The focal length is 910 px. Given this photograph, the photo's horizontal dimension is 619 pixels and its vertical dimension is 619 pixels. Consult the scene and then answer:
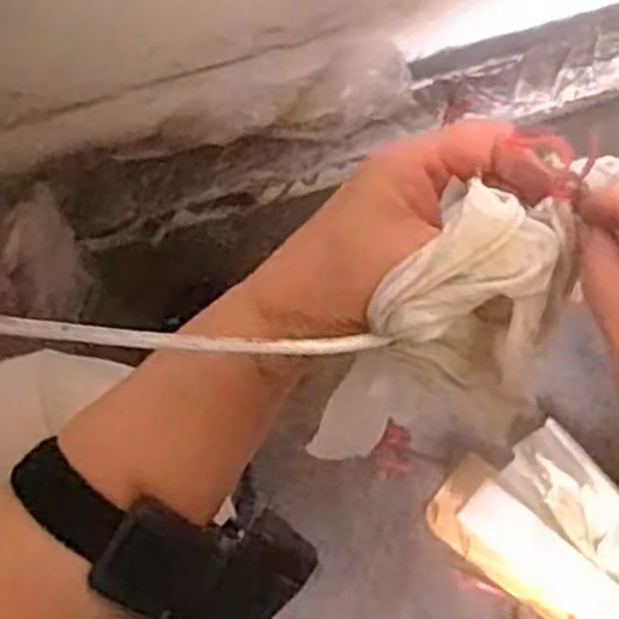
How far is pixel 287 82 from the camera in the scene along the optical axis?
603mm

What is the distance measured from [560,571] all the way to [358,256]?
1.846ft

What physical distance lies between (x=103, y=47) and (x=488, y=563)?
55.4 cm

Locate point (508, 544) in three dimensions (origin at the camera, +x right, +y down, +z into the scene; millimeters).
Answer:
(173, 204, 805)

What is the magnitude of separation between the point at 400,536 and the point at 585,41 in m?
0.449

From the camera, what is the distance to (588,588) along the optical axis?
2.577 ft

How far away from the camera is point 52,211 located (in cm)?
60.3

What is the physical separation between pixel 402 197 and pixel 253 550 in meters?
0.152

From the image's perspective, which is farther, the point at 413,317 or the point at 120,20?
the point at 120,20

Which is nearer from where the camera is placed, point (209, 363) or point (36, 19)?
point (209, 363)

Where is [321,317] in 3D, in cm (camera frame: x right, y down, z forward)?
(0.4, 0.3, 33.1)

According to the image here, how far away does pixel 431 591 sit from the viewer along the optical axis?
81.9 cm

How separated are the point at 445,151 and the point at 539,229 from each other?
4.5 cm

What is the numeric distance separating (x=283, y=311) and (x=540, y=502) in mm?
531

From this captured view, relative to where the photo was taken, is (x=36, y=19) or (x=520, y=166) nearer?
(x=520, y=166)

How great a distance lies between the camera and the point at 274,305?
33.5 centimetres

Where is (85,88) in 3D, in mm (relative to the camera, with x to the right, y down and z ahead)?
(-131, -129, 530)

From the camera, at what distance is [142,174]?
1.989 ft

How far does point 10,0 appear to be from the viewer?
16.58 inches

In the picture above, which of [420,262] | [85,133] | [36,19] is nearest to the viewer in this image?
[420,262]

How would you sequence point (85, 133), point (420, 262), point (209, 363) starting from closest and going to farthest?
1. point (420, 262)
2. point (209, 363)
3. point (85, 133)

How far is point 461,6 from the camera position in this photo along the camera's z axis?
0.555 metres

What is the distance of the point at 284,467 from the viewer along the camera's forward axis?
2.694 ft
